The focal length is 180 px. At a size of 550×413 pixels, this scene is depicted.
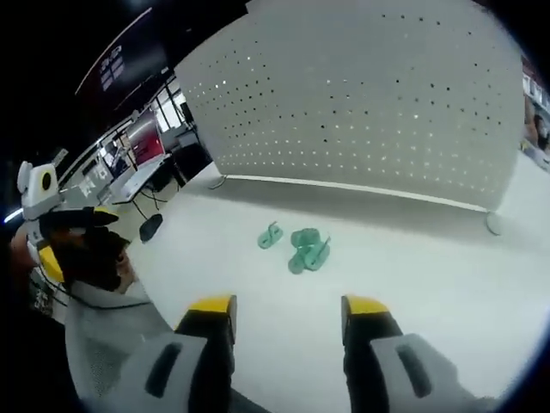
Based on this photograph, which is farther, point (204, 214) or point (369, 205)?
point (204, 214)

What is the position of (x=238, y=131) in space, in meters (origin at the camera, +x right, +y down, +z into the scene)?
(-0.106, -0.178, 0.367)

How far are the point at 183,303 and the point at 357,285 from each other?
27.1 cm

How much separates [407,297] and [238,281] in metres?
0.24

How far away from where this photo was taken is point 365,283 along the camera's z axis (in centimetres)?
20.1

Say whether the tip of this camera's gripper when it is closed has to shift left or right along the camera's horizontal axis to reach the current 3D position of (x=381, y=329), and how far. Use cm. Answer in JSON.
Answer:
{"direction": "right", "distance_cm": 3.6}

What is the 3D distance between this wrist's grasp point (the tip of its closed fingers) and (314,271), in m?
0.12

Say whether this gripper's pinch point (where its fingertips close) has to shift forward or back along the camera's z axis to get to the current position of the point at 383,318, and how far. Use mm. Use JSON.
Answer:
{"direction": "back", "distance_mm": 52}

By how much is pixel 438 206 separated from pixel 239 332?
38.0 cm

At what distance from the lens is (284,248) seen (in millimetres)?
279

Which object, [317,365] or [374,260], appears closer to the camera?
[317,365]

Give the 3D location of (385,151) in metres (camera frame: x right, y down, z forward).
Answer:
(0.160, -0.096, 0.251)

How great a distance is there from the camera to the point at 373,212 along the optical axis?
0.929ft

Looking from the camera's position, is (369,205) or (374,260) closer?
(374,260)

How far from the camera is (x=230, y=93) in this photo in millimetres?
300

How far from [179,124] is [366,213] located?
20.773ft

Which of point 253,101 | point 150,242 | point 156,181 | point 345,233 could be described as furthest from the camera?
point 156,181

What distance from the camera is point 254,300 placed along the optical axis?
224 millimetres

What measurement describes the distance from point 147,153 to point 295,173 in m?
0.72

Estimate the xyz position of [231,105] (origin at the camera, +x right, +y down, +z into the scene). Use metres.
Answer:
(-0.114, -0.222, 0.323)

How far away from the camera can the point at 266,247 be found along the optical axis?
28.7 centimetres

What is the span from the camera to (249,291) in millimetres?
237

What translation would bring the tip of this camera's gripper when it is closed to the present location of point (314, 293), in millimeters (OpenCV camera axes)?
(25, 49, 85)

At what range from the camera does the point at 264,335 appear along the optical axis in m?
0.18

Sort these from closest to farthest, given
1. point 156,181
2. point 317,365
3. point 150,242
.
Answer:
point 317,365, point 150,242, point 156,181

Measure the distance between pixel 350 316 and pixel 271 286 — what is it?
16.7cm

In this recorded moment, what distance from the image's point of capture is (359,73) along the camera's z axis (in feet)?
0.60
